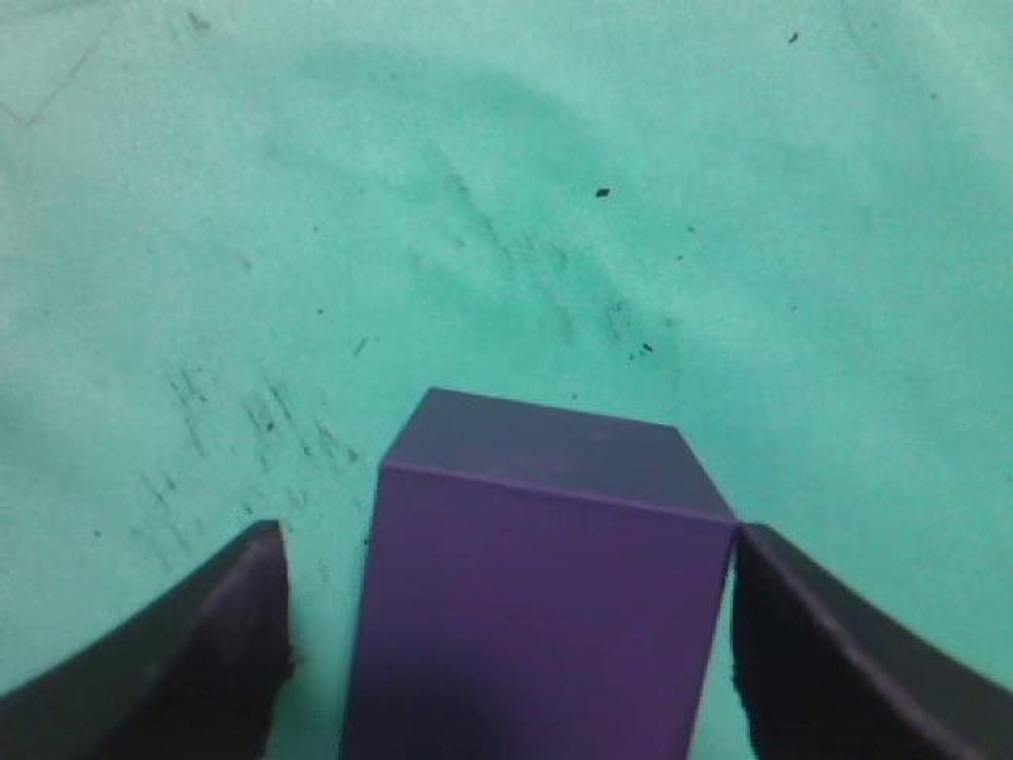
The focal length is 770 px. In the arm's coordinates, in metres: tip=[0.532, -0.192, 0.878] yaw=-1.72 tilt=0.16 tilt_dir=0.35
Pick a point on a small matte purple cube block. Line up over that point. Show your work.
Small matte purple cube block: at (538, 602)
Where the gripper would land: (502, 514)
Offset right in the image ~ 0.006 m
Offset up in the image ~ -0.012 m
Image right, in the arm's axes = (cos(yaw), sin(yaw)) = (cos(-1.72), sin(-1.72)) = (-0.149, -0.989)
Image up, in the arm's axes = (-sin(yaw), cos(yaw)) = (0.989, -0.149)
Move = offset right * image right + offset up * image up = 0.006 * (-0.149, -0.989) + (-0.012) * (0.989, -0.149) = (-0.013, -0.004) m
Target = tip + move = (0.532, -0.192) + (-0.013, -0.004) = (0.519, -0.196) m
Distance to move = sqrt((-0.013)**2 + (-0.004)**2) = 0.014 m
Lined up before the move (within 0.02 m)? 0.014 < 0.02, so yes
